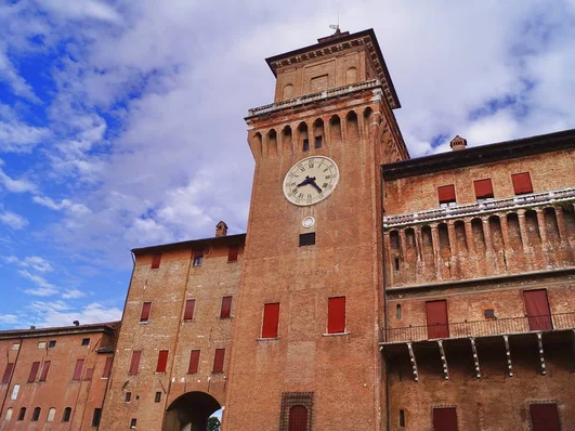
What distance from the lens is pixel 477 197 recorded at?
27.4 meters

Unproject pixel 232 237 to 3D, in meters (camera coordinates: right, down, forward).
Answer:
(-3.63, 1.46, 35.10)

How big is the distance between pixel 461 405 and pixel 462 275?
5991mm

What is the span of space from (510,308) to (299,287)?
33.1 feet

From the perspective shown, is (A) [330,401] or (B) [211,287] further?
(B) [211,287]

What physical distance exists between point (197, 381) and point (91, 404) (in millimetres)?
9317

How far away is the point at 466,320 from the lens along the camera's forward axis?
24468mm

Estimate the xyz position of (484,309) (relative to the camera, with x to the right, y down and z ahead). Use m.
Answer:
(9.13, 4.34, 24.40)

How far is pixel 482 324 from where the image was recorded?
944 inches

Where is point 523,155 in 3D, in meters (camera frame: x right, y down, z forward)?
(12.18, -3.10, 27.13)

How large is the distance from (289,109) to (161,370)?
17748mm

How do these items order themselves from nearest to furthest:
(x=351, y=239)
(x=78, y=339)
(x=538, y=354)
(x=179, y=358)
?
(x=538, y=354) < (x=351, y=239) < (x=179, y=358) < (x=78, y=339)

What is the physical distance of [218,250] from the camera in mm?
35787

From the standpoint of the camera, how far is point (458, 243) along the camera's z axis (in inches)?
1039

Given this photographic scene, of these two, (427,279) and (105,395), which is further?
(105,395)

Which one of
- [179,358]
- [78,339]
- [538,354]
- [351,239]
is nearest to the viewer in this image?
[538,354]

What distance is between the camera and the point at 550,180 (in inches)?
1027

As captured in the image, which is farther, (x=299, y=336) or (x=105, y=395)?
(x=105, y=395)

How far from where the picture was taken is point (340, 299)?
2591cm

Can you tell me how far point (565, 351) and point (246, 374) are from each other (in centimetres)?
1445

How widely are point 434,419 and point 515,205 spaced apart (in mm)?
10824

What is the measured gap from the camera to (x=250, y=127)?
109ft

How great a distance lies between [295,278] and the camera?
27.5 meters
